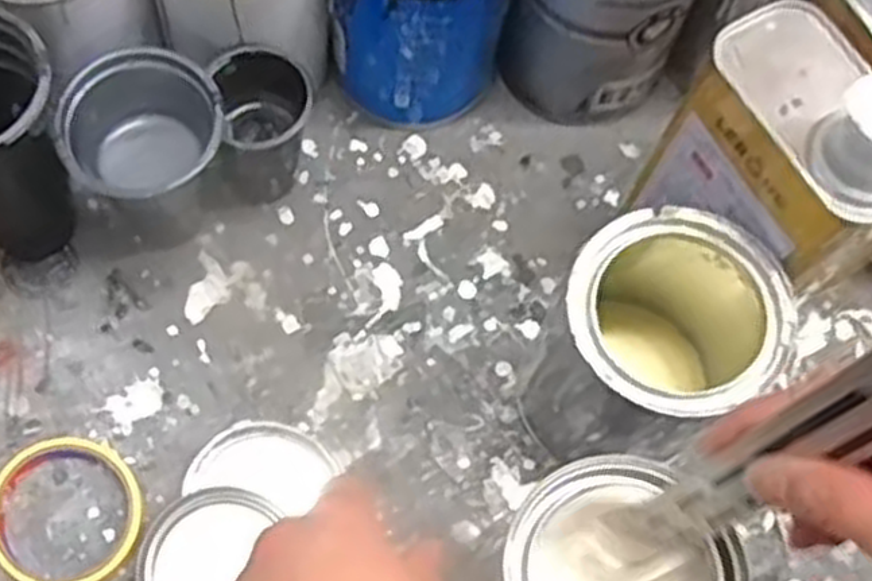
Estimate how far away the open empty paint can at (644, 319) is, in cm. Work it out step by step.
Endpoints: (545, 339), (795, 339)
Actual span ≈ 13.7 cm
Apparent span = 795 - 545 = 250 px
Focal length ≈ 990 px
Distance from the camera = focal length · actual span / apparent span = 990 · 13.7 / 250 = 54.3 cm
